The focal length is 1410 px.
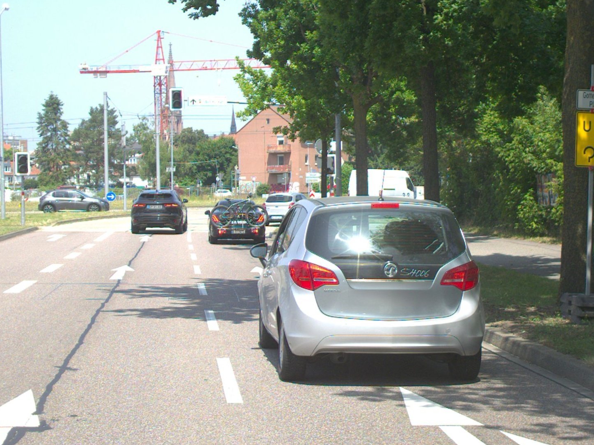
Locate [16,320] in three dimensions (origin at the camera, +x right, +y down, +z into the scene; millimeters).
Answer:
(-3497, 1210, 17468)

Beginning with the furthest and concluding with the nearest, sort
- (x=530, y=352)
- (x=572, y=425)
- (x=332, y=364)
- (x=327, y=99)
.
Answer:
(x=327, y=99), (x=530, y=352), (x=332, y=364), (x=572, y=425)

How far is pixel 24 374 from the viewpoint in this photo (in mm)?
12223

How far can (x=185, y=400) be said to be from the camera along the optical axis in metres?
10.8

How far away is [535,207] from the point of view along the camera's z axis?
131 feet

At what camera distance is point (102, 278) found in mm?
25831

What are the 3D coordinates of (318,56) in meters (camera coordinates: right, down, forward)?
(0.58, -4.41, 37.66)

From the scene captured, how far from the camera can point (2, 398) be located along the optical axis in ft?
35.7

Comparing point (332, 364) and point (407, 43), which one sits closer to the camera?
point (332, 364)

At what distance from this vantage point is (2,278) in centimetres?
2561

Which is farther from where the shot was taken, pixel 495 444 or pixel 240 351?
pixel 240 351

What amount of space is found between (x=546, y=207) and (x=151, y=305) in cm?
2024

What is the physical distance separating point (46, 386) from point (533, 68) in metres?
15.2

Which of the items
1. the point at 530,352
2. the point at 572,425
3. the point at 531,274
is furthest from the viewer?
the point at 531,274

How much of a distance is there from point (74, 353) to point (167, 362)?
3.89ft

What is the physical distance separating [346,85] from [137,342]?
951 inches

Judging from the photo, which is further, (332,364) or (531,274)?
(531,274)

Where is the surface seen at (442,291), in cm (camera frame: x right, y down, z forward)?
(113, 53, 1096)

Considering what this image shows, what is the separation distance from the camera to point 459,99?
98.3 ft

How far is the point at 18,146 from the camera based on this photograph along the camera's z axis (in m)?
64.9

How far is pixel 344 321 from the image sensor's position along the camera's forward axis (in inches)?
430

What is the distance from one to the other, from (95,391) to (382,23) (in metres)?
15.5

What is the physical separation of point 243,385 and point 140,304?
857cm
